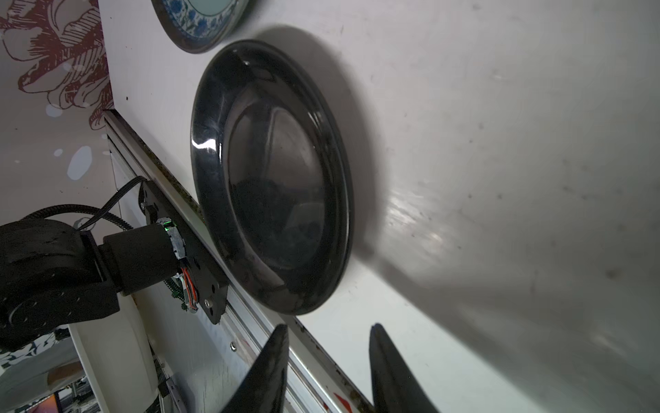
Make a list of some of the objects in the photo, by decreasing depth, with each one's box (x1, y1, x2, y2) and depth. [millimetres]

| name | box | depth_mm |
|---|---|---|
| blue floral plate | [152, 0, 249, 53] | 153 |
| black oval plate | [191, 41, 353, 314] | 137 |

